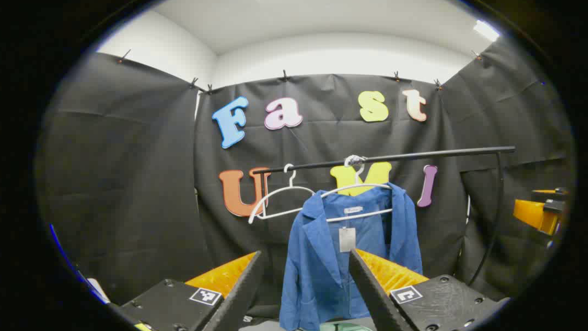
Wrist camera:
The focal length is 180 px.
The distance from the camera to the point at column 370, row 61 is 102 cm.
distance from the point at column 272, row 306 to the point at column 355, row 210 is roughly 103 cm
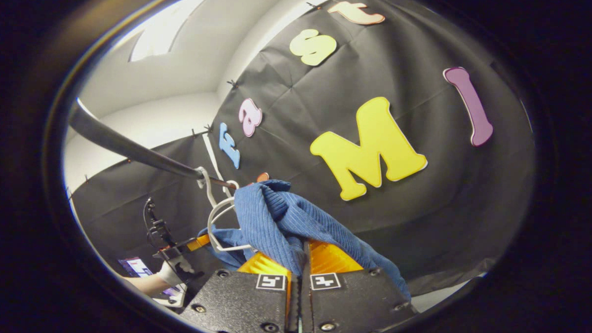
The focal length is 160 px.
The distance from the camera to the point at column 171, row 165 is 16 cm.
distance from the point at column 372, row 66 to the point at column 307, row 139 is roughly 42 cm
